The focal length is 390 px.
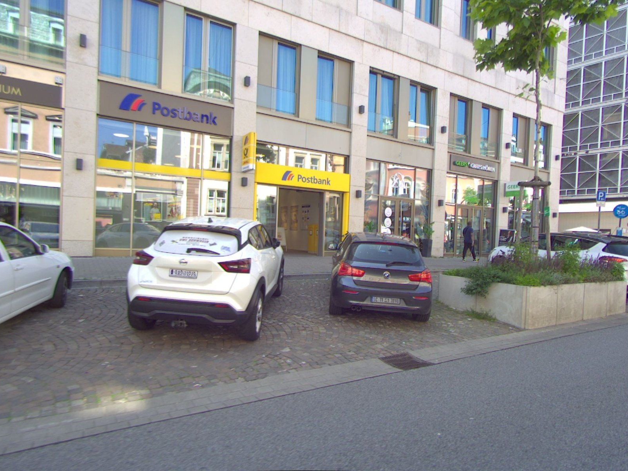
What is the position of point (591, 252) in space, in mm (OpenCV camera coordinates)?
(7253, 421, 10255)

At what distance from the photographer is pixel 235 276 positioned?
4831 millimetres

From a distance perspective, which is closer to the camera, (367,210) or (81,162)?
(81,162)

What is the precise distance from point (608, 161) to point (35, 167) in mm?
49467

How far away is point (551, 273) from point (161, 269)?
680 cm

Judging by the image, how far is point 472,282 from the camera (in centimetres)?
739

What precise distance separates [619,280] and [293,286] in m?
7.29

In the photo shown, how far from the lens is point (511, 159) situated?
21.8m

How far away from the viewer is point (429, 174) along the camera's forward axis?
1829cm

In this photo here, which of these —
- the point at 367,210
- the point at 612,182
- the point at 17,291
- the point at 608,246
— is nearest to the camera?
the point at 17,291

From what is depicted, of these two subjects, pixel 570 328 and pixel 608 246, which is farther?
pixel 608 246

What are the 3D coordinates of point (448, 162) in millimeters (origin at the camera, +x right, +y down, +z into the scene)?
(6515, -3384, 18877)

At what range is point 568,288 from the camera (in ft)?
24.9

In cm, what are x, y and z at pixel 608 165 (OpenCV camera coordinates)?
(2737, -630, 3648)

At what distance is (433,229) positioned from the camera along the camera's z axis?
60.2 ft

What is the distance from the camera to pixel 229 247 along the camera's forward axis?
16.6 ft

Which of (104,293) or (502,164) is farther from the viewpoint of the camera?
(502,164)

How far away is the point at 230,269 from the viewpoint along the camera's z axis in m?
4.93

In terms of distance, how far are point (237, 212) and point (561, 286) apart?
31.2 ft

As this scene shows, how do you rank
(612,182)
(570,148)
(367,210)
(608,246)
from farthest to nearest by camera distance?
(570,148)
(612,182)
(367,210)
(608,246)

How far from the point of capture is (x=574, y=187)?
1532 inches

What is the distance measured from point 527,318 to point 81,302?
774 cm

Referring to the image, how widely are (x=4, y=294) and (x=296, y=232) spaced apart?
50.3 ft
